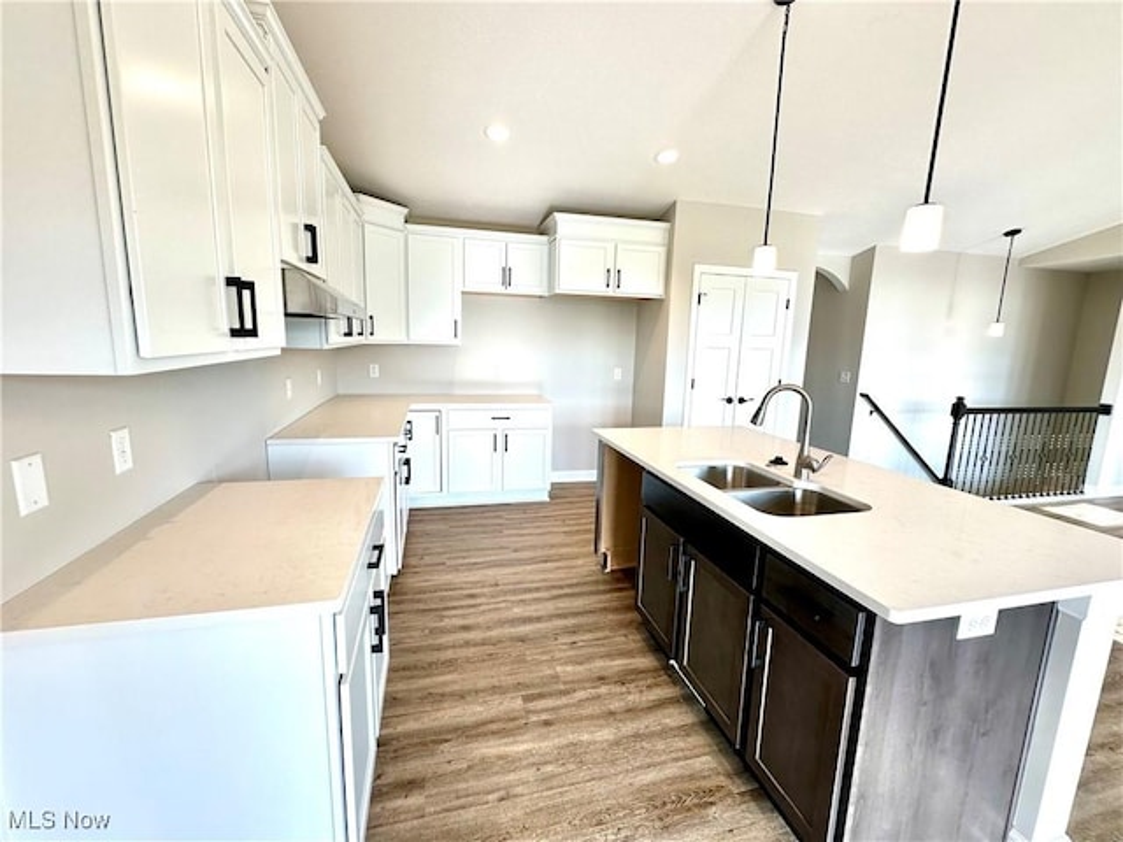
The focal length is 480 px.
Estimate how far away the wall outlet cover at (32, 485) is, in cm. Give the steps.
Endpoints: (25, 456), (35, 512)
True size ≈ 12.4 cm
Apparent size = sqrt((35 - 25)^2 + (512 - 456)^2) = 57 px
Distance from the camera = focal length * true size / apparent size = 480 * 12.4 / 57 = 104.4 cm
